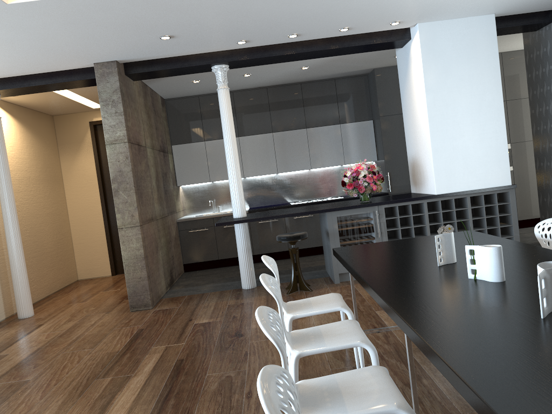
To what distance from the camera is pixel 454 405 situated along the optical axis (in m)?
2.66

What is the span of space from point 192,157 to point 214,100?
1068mm

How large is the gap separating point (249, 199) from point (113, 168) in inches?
136

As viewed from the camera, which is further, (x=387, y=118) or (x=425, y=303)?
(x=387, y=118)

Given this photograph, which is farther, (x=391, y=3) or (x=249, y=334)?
(x=391, y=3)

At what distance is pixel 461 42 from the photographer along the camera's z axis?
572 cm

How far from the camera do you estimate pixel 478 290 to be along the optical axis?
225 centimetres

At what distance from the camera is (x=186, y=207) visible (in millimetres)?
8799

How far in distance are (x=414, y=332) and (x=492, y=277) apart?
78cm

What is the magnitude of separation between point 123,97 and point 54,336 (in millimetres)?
2825

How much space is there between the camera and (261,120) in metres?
8.38

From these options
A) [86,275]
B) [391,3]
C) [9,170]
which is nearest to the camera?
[391,3]

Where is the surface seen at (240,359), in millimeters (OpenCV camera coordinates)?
(-279, 1202, 3772)

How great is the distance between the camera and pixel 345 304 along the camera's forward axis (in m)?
3.30

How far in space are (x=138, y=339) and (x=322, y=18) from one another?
378 cm

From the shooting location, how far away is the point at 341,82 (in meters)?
8.36

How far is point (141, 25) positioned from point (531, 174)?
676 centimetres

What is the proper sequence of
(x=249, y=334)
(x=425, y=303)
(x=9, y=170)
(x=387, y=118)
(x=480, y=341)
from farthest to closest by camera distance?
1. (x=387, y=118)
2. (x=9, y=170)
3. (x=249, y=334)
4. (x=425, y=303)
5. (x=480, y=341)

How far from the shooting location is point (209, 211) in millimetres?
8814

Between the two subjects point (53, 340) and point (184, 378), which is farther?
point (53, 340)

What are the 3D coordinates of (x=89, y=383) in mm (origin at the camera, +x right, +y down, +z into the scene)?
(-1429, 1355, 3669)

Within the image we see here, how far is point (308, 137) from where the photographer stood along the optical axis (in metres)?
8.41

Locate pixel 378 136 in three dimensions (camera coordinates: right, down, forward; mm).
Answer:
(1767, -1220, 8224)
